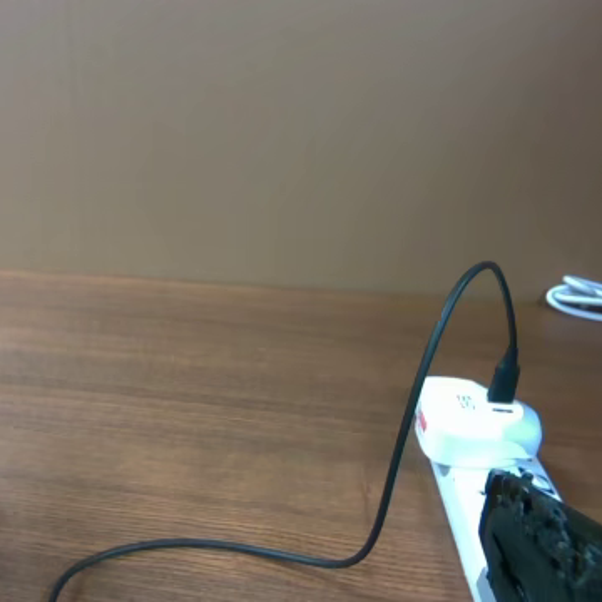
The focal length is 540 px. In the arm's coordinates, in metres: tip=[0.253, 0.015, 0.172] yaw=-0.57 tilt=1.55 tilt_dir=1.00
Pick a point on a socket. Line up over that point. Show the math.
Socket: at (470, 428)
Spot straight below the gripper: below the image
Offset right in the image: about 0.156 m
Offset up in the image: about 0.196 m
Image right, in the arm's axes = (cos(yaw), sin(yaw)) = (cos(-0.57), sin(-0.57)) = (0.842, -0.540)
Image up, in the arm's axes = (-sin(yaw), cos(yaw)) = (0.540, 0.842)
Move = offset right * image right + offset up * image up = 0.156 * (0.842, -0.540) + 0.196 * (0.540, 0.842) = (0.237, 0.081) m
Target = tip + move = (0.253, 0.015) + (0.237, 0.081) = (0.490, 0.096) m
Distance to move = sqrt(0.237^2 + 0.081^2) = 0.250 m
Lined up already (within 0.02 m)? 0.250 >= 0.02, so no
